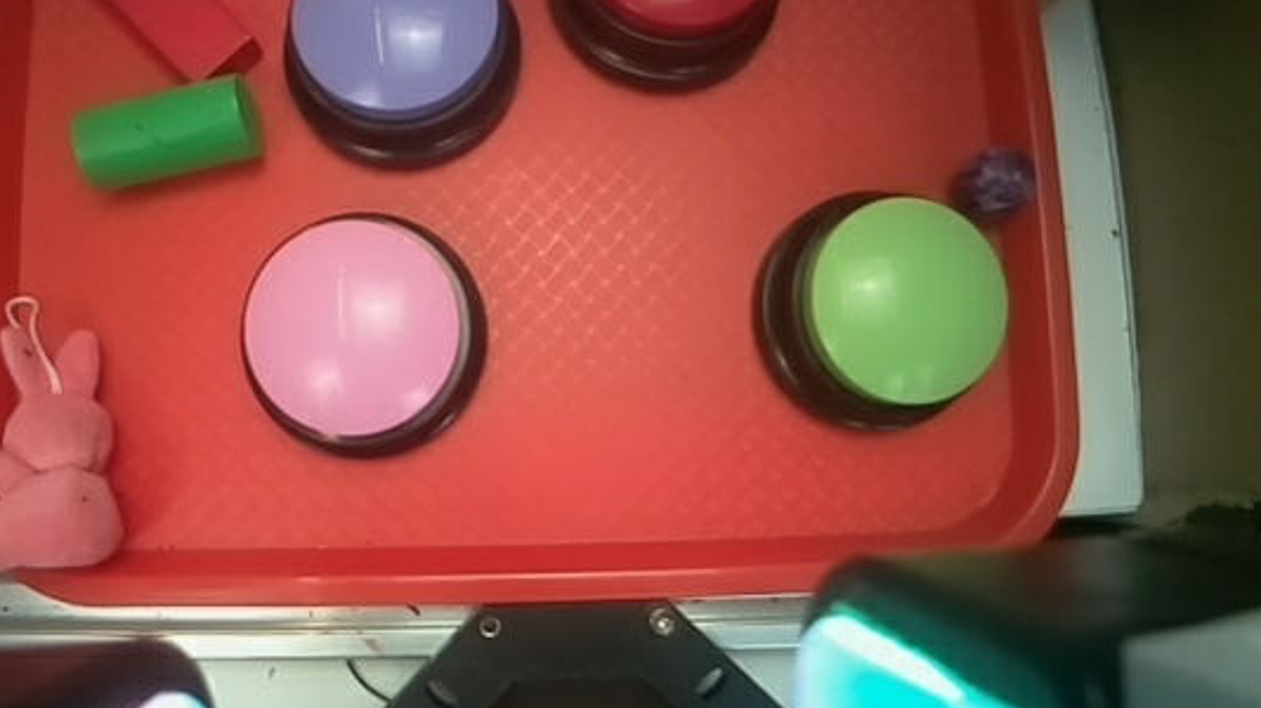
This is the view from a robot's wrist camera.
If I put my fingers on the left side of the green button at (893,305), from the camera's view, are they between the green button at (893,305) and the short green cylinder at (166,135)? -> Yes
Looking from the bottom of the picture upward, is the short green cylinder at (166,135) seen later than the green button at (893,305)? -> Yes
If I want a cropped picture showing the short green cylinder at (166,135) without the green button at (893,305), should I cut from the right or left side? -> Right
